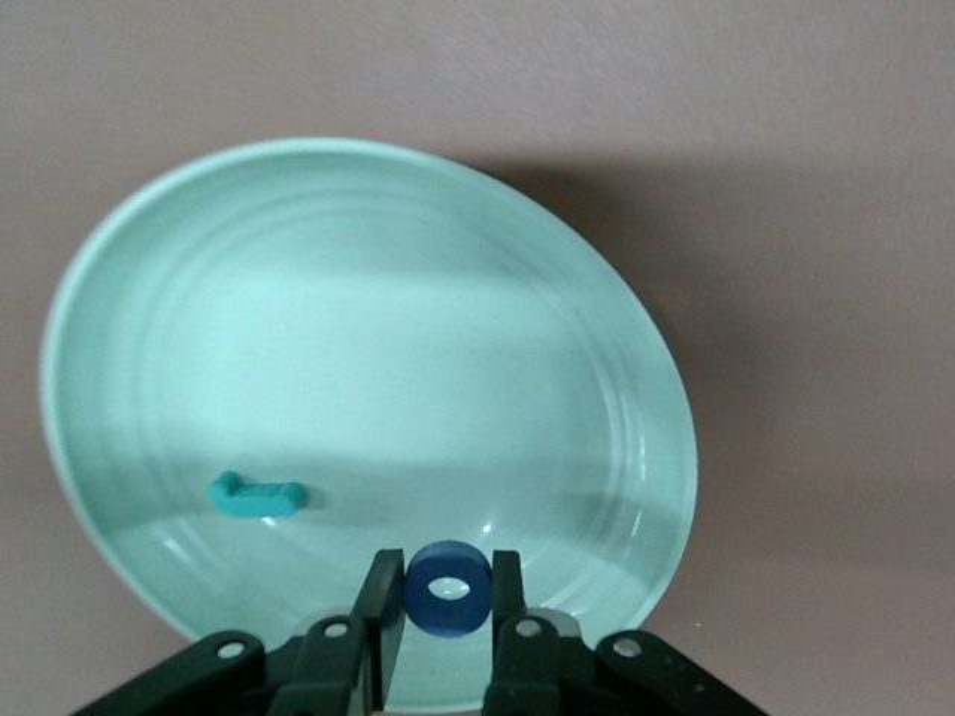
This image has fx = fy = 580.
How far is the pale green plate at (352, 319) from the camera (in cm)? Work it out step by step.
Real span: about 18.8 cm
Edges: (42, 396), (682, 387)
Apparent span = sqrt((682 - 42)^2 + (396 - 387)^2) = 640 px
Depth = focal length * real span / apparent span = 580 * 18.8 / 640 = 17.0 cm
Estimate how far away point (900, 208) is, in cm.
15.3
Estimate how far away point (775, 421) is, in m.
0.181
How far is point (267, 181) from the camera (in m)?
0.153
